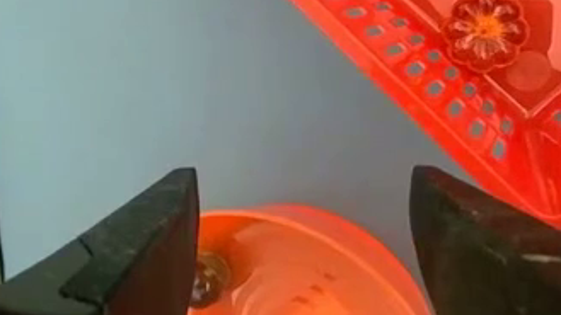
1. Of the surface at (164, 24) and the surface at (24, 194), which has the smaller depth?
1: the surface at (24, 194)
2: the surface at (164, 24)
2
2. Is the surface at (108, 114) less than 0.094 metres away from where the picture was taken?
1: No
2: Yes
1
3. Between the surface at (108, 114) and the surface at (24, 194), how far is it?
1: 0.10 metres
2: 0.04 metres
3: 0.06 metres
3
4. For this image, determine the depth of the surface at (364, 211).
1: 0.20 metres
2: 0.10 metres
1
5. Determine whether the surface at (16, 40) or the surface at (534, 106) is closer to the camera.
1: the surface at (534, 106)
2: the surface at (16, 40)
1
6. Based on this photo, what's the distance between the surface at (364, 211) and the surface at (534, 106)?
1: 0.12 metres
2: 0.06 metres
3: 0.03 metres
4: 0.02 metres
2
